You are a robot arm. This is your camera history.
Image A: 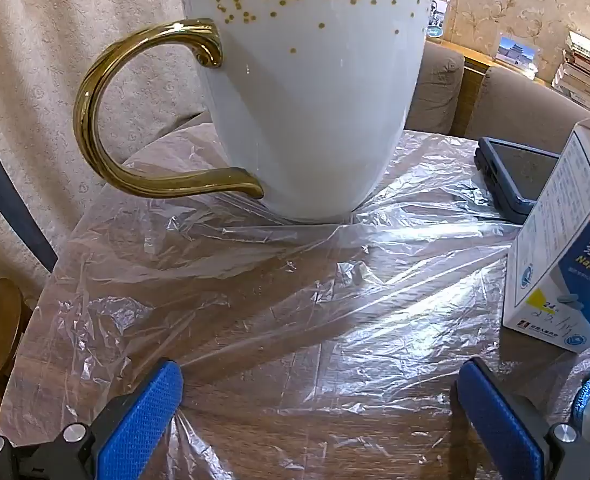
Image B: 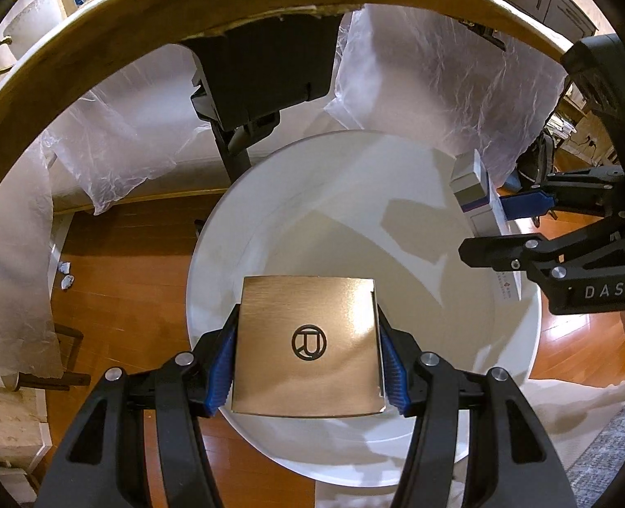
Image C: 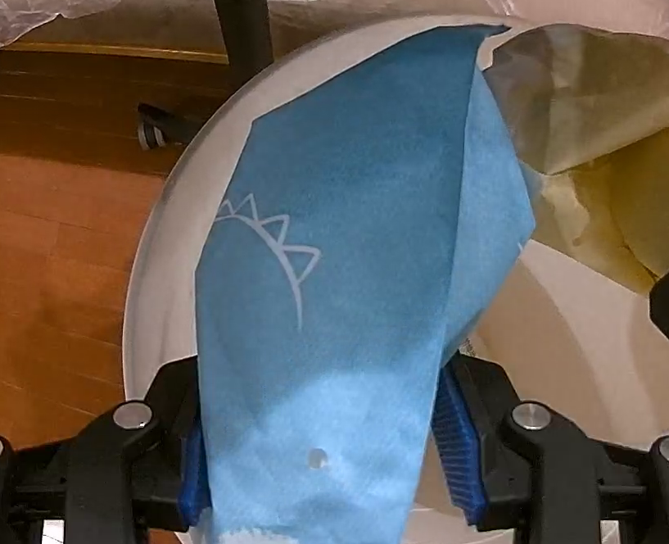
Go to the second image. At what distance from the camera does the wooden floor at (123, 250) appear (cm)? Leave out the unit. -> 100.5
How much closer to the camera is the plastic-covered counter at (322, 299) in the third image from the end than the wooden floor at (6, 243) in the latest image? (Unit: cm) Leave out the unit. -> 83.2
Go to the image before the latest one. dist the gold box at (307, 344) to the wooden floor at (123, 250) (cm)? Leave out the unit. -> 130.9
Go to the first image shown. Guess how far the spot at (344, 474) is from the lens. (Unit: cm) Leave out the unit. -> 8.4
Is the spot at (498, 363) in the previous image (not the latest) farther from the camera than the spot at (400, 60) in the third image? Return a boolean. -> true
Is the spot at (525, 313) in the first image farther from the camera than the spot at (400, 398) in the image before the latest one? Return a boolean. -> true
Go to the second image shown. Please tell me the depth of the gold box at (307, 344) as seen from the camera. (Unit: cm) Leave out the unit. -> 9.6
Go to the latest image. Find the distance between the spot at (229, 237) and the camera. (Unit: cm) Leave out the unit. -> 10.5
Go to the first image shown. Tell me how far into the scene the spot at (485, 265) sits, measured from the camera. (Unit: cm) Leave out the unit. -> 13.3
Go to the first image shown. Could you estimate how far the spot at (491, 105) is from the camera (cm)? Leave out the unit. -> 78.7
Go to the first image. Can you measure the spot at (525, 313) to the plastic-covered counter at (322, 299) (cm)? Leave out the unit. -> 8.0
